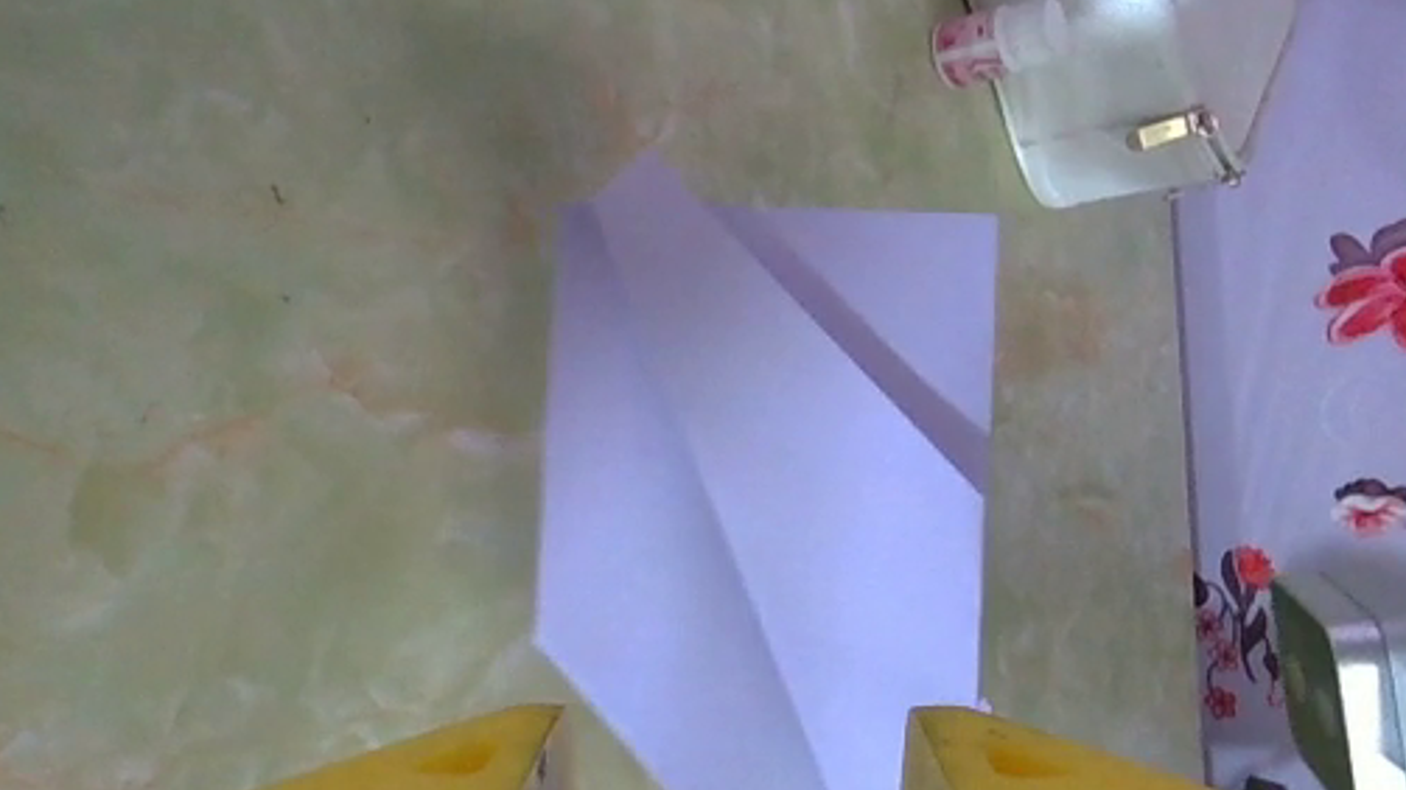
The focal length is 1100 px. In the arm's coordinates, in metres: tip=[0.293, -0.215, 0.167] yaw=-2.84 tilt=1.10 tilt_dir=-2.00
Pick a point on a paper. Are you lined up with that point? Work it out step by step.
Paper: pixel (771, 404)
Going straight down, the gripper lands at: (35, 628)
Error right in the picture ≈ 0.094 m
Error up in the picture ≈ 0.043 m
Picture right, in the arm's axes = (cos(yaw), sin(yaw)) = (cos(-2.84), sin(-2.84)) = (-0.955, -0.297)
Picture up, in the arm's axes = (-sin(yaw), cos(yaw)) = (0.297, -0.955)
Move = error right × picture right + error up × picture up = 0.094 × (-0.955, -0.297) + 0.043 × (0.297, -0.955) = (-0.077, -0.069) m
New position = tip + move = (0.293, -0.215) + (-0.077, -0.069) = (0.216, -0.284) m
Distance to move = √((-0.077)² + (-0.069)²) = 0.103 m
Lined up (within 0.02 m)? 0.103 ≥ 0.02, so no
